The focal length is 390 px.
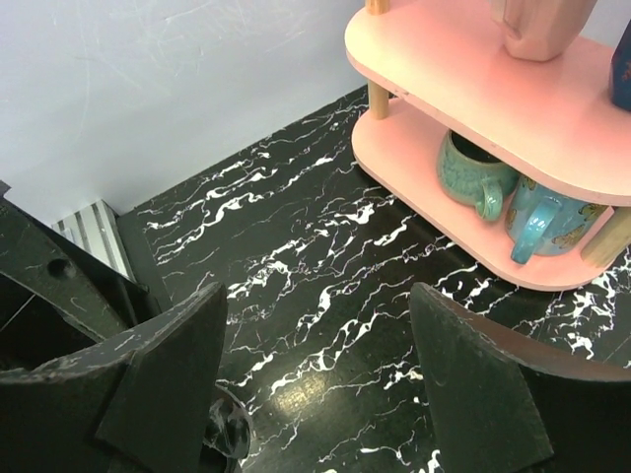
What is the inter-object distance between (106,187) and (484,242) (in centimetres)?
58.4

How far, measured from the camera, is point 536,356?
77mm

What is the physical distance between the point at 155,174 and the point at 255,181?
0.185 metres

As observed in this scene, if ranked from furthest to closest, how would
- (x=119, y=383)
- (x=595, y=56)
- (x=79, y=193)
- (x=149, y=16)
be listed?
(x=79, y=193) > (x=149, y=16) > (x=595, y=56) > (x=119, y=383)

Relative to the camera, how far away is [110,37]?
48.8cm

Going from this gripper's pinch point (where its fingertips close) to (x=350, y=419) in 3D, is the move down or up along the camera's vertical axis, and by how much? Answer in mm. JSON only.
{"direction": "down", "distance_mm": 174}

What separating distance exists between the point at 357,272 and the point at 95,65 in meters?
0.438

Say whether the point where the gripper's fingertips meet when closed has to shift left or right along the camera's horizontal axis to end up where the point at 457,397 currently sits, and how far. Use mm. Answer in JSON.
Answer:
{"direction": "right", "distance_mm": 37}

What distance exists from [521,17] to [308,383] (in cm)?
42.9

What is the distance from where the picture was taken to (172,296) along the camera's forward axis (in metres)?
0.530

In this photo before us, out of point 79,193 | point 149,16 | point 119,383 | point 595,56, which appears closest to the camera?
point 119,383

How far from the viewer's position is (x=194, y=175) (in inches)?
25.53

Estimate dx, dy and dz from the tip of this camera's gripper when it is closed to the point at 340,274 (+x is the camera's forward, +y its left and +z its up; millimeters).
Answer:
(360, -30, -25)

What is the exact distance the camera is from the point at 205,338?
0.405 feet

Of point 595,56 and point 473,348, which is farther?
point 595,56

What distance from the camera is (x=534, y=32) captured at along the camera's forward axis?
1.155 feet

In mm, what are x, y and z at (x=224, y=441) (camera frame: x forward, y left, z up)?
(146, 36, -77)

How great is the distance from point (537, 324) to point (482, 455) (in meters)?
0.419

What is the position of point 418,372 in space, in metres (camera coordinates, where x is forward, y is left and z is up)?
(0.431, -0.111, -0.148)

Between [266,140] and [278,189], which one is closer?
[278,189]

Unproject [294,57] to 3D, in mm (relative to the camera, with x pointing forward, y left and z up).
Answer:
(640, 42, 305)

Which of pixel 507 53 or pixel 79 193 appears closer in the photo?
pixel 507 53

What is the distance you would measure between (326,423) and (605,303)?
0.347m

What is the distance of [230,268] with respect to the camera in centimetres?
54.0

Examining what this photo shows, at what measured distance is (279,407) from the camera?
1.423 feet

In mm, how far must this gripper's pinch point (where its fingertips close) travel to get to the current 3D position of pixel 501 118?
296

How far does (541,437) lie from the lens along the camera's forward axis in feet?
0.201
